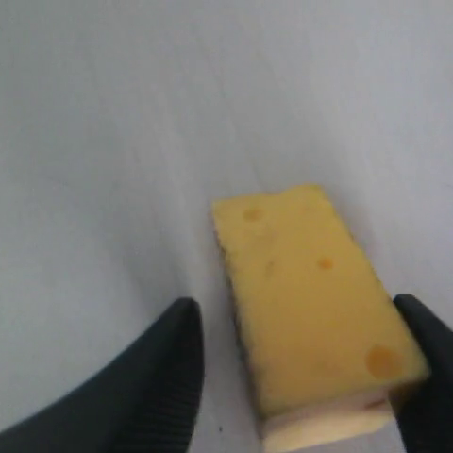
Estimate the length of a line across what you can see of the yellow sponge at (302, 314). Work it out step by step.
True span ≈ 3.3 cm
Endpoints: (240, 328), (389, 295)
Span in the image = √((389 - 240)² + (328 - 295)²) = 153 px
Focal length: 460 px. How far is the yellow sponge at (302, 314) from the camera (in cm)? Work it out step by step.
Depth = focal length · true span / span in the image = 460 · 3.3 / 153 = 9.9 cm
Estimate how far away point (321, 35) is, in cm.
16.0
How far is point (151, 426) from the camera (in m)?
0.074
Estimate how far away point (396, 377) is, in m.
0.088
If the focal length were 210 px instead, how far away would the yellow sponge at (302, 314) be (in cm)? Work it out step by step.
Depth = focal length · true span / span in the image = 210 · 3.3 / 153 = 4.5 cm
